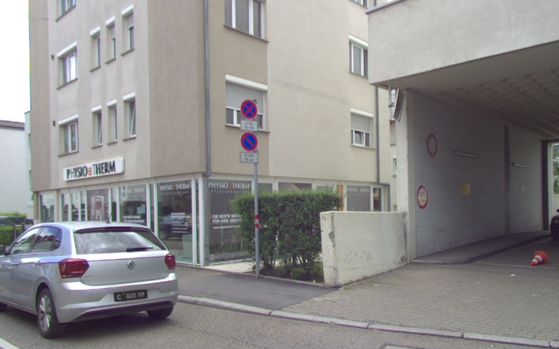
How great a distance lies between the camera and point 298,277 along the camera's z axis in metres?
9.11

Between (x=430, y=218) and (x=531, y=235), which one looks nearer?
(x=430, y=218)

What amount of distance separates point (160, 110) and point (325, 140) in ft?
19.0

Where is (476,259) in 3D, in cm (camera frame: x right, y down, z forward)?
(461, 193, 1014)

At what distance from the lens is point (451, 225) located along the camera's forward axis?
11712 mm

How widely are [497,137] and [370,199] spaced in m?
5.38

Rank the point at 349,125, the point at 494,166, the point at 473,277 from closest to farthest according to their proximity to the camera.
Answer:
the point at 473,277, the point at 494,166, the point at 349,125

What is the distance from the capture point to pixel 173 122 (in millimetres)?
12901

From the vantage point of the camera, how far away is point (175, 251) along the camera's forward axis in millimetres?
5331

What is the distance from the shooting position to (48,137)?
19773 mm

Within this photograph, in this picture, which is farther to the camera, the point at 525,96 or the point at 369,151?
the point at 369,151

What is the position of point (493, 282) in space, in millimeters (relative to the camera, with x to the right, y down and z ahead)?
(3914, 1921, 7871)

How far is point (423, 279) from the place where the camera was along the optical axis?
27.9ft

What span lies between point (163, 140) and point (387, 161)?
9817 mm

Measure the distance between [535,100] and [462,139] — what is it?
6.63 feet

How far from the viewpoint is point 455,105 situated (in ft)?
39.9

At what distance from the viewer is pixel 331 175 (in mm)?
15955

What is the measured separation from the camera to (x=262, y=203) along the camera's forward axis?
9.40 meters

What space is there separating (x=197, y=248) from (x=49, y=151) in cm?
1662

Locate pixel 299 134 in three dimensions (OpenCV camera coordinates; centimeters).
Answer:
(68, -129, 1488)

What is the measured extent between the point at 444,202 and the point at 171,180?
7.68m

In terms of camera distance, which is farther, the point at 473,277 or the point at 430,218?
the point at 430,218

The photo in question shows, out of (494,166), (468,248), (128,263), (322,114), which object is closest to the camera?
(128,263)
